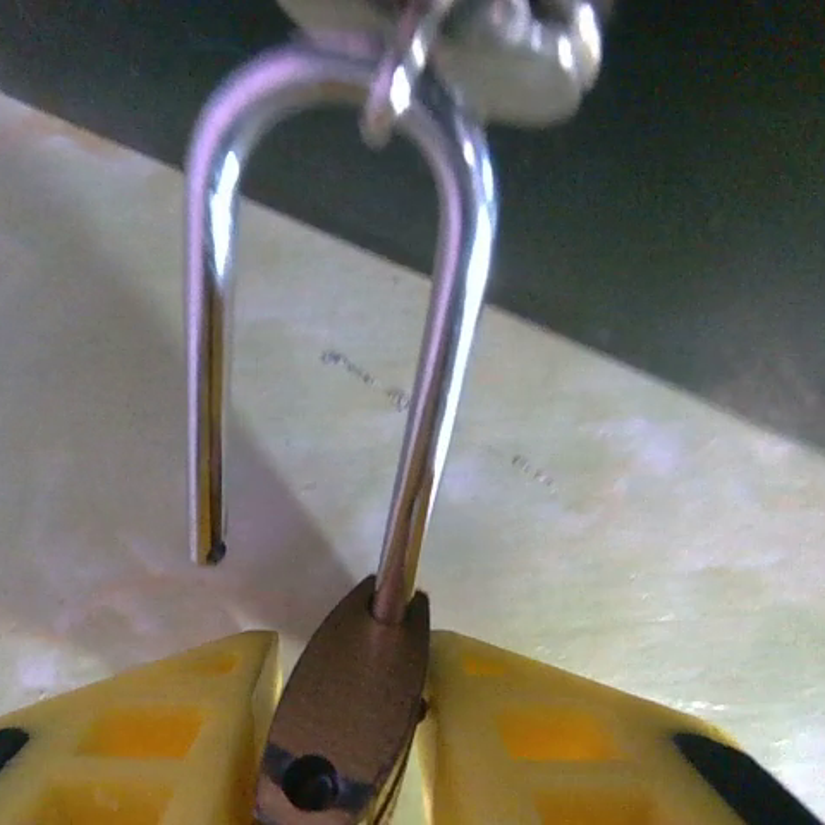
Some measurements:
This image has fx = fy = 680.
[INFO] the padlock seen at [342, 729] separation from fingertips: 0.022 m.
